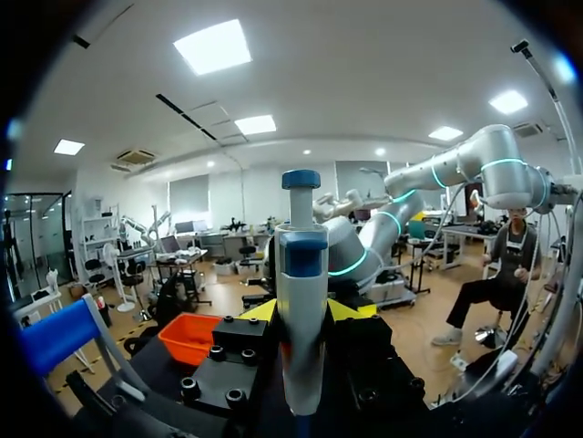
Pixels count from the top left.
Need the closer of the point at (281, 210) and the point at (358, 259) to the camera.
Answer: The point at (358, 259)
How far from the camera would you say the point at (248, 177) is, in feet?
Answer: About 16.8 ft
Distance of the point at (281, 210) relative to the point at (365, 192), in feet?
Answer: About 7.9 ft
What's the depth of the point at (408, 281) in this frame, in feet?
Answer: About 7.7 ft
